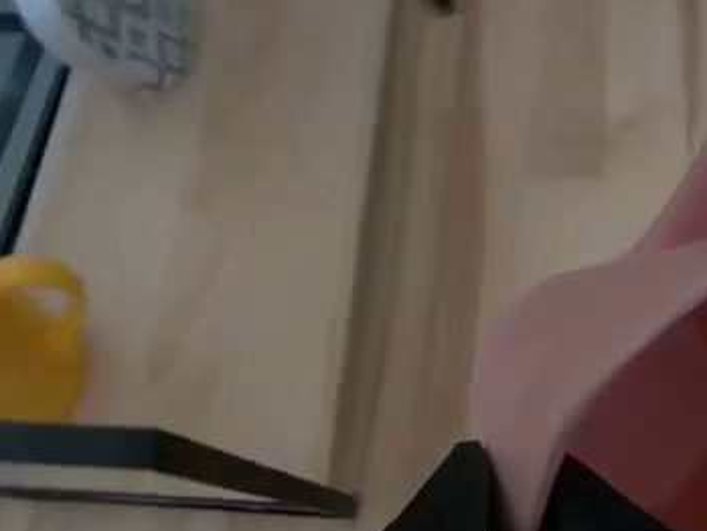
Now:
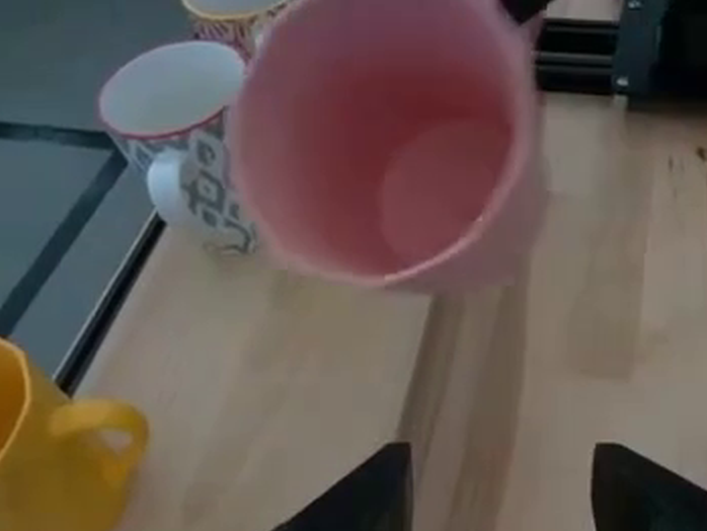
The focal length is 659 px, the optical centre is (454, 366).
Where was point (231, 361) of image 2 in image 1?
[168, 210]
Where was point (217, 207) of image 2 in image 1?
[113, 35]
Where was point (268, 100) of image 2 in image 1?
out of view
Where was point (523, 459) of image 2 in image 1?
[495, 273]
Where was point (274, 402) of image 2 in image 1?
[221, 246]
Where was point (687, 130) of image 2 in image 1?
out of view
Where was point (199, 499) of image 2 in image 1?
[159, 357]
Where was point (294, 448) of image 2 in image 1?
[250, 291]
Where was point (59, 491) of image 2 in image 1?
[0, 360]
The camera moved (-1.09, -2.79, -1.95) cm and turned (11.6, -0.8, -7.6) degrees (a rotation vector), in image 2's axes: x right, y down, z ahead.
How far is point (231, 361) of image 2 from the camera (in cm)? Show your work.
Match in image 1: (168, 210)
Lens distortion: small
Corrected for the turn = (168, 210) rotated by (-11.6, 0.8, 7.6) degrees = (201, 312)
Disparity in y = 312 - 361 = -49 px
Pixels from centre = 312 - 366 = -54 px
Depth = (focal length * move down - pixels from centre * move ahead) / disparity = (659 * (-2.79) - (-54) * (-1.95)) / (-49) = (-1838.61 - 105.3) / (-49) = -1943.91 / (-49) = 39.7 cm
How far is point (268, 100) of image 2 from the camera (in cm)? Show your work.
Match in image 1: out of view, so can't triangulate
Depth by eye: about 19.4 cm
